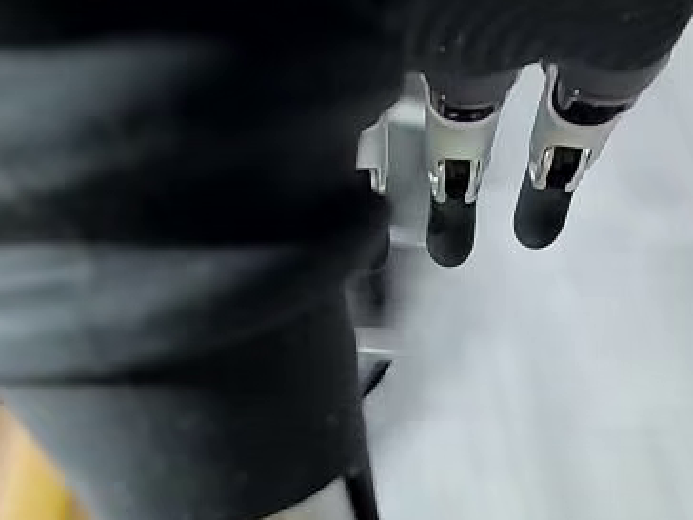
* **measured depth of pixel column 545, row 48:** 0.084 metres.
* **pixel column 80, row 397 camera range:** 0.066 metres.
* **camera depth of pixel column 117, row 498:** 0.071 metres.
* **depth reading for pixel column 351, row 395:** 0.079 metres.
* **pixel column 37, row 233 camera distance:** 0.060 metres.
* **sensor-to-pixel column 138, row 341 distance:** 0.063 metres.
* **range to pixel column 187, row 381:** 0.066 metres.
